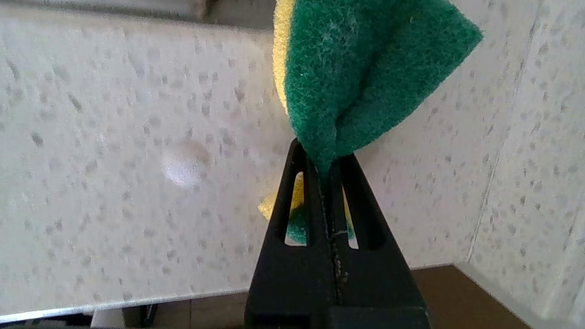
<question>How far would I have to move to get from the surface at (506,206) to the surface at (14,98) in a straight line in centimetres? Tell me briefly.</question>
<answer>Straight-line distance, the surface at (506,206) to the surface at (14,98): 19.9cm.</answer>
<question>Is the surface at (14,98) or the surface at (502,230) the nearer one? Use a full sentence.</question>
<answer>For the surface at (14,98) versus the surface at (502,230), closer to the camera is the surface at (14,98).</answer>
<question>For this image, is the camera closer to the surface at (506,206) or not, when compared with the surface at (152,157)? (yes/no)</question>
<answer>no</answer>
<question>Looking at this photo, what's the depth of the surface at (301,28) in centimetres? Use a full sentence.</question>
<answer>The camera depth at the surface at (301,28) is 9.2cm.</answer>
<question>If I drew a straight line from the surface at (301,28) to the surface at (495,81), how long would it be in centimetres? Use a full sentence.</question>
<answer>A straight line from the surface at (301,28) to the surface at (495,81) would be 10.8cm long.</answer>
